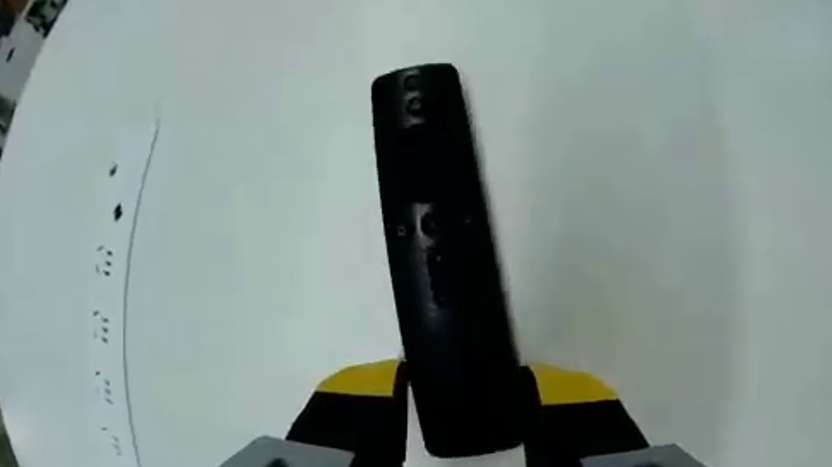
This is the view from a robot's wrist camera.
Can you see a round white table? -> Yes
